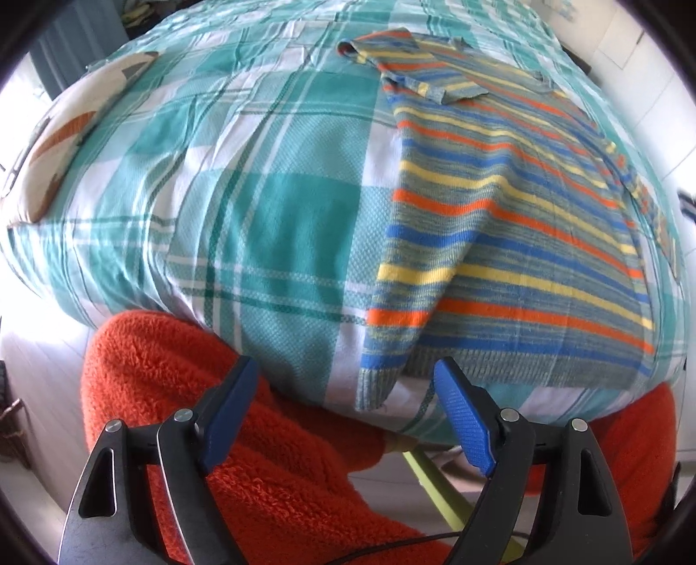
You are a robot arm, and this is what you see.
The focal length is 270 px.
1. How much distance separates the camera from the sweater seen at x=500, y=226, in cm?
16.3 centimetres
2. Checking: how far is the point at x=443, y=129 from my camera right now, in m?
0.192 metres
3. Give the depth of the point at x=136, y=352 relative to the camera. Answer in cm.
11.9 centimetres
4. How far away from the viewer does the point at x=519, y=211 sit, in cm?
16.8 centimetres
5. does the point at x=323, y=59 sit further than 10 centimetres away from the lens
yes
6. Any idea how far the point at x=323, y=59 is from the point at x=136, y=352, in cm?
34.3 centimetres
